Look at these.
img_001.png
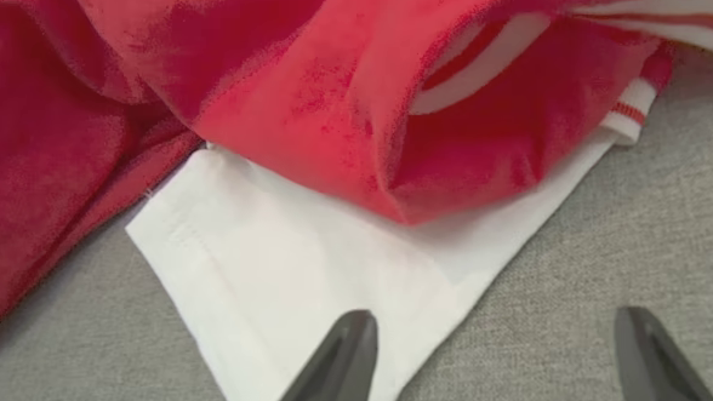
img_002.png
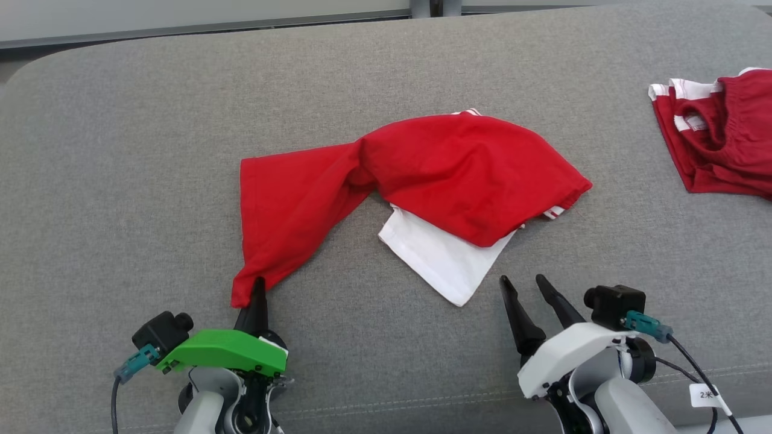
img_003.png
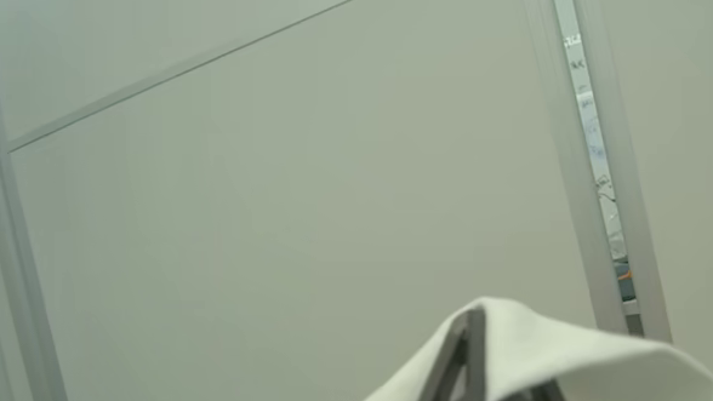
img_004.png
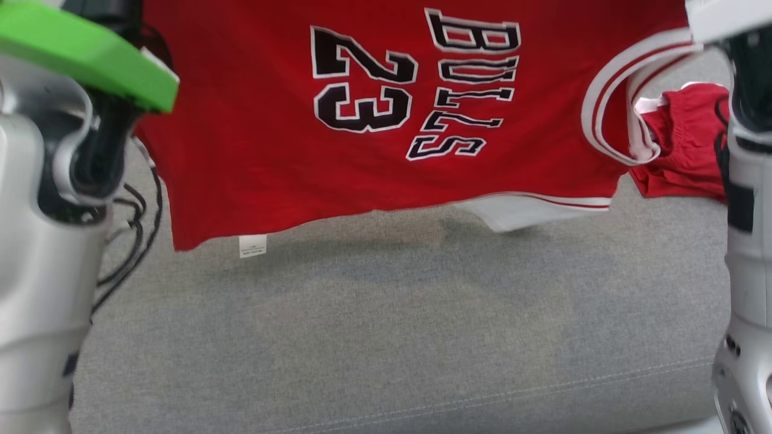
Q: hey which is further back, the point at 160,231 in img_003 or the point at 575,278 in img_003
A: point at 160,231 in img_003
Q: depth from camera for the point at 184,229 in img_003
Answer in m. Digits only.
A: 1.039
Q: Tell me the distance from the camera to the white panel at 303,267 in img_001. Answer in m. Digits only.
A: 0.177
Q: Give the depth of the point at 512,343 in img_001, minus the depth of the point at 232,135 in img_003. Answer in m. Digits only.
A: -0.863
